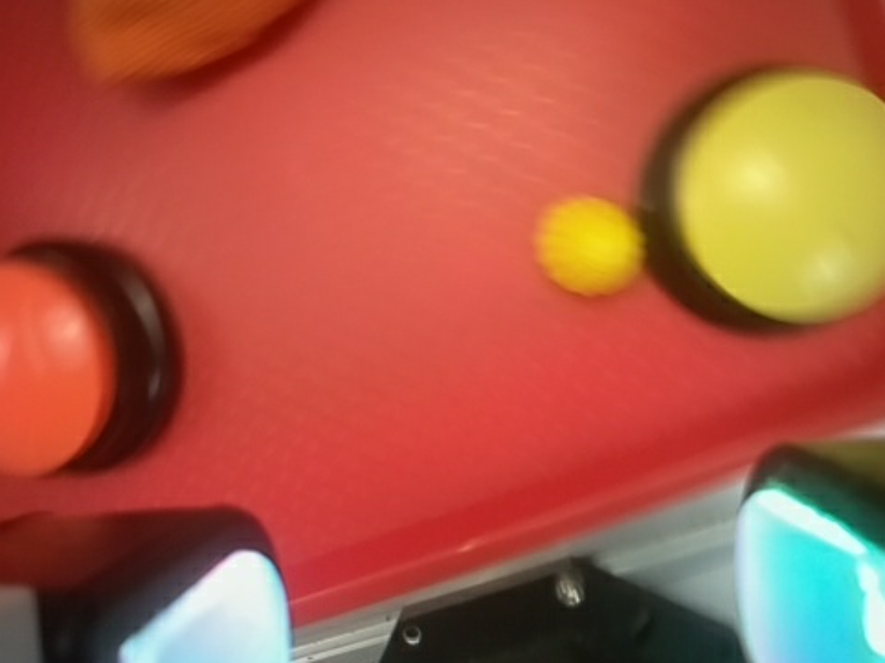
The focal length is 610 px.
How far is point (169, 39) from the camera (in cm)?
20.4
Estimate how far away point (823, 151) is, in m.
0.17
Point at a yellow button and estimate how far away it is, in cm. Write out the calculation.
Pixel: (799, 184)
Endpoints: (800, 72), (800, 322)
Apparent size = 322 - 72 = 250 px
Physical size ≈ 7.5 cm
Distance = focal length · physical size / apparent size = 610 · 7.5 / 250 = 18.3 cm
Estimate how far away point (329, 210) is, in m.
0.22
